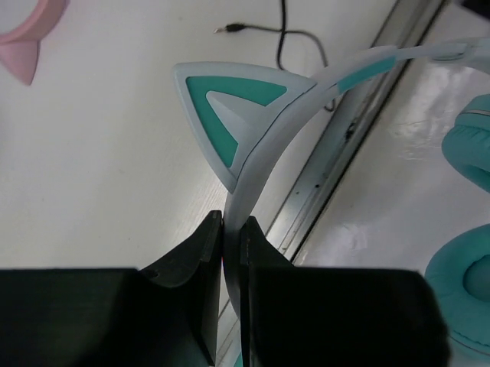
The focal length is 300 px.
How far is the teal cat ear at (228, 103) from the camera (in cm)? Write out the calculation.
True size ≈ 4.5 cm
Edge pixels: (178, 65), (265, 131)
Apparent size = √((265 − 178)² + (131 − 65)²) = 109 px
Distance from the camera = focal length × true size ÷ apparent size = 300 × 4.5 ÷ 109 = 12.4 cm
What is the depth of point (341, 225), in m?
0.330
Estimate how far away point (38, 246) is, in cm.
38.0
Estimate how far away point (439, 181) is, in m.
0.313
